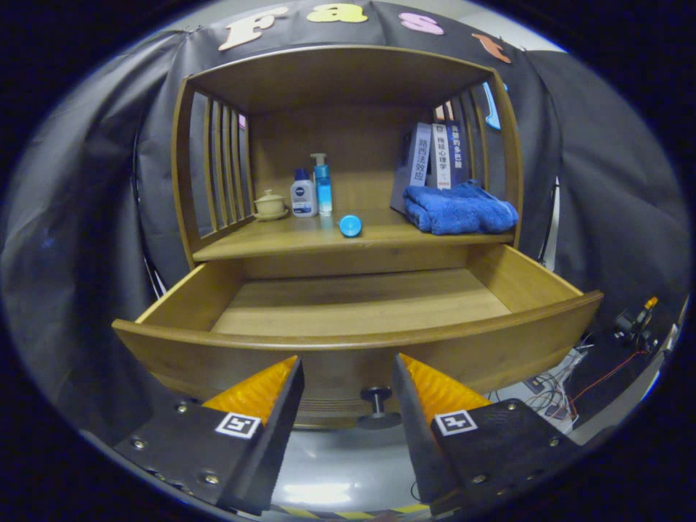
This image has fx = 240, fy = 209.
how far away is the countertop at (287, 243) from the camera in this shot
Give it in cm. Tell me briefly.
31.1 cm, roughly.

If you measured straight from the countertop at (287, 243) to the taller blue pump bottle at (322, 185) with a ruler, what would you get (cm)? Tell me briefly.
~29.0 cm

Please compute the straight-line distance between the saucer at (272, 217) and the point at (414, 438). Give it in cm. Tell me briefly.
approx 54.4 cm

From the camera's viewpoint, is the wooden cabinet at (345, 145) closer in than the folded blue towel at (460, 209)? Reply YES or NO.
NO.

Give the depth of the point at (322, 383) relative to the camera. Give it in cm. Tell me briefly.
14.5 cm.

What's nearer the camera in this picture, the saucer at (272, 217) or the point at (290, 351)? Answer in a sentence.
The point at (290, 351) is nearer the lens.

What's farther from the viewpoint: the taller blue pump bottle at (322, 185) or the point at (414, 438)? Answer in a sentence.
It would be the taller blue pump bottle at (322, 185).

